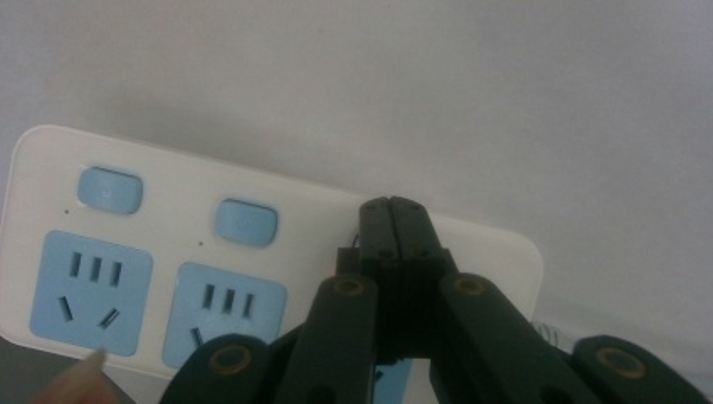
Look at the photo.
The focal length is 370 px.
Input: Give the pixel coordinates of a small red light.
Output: I don't see a small red light.
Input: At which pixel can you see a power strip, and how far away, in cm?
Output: [169, 278], 11.0 cm
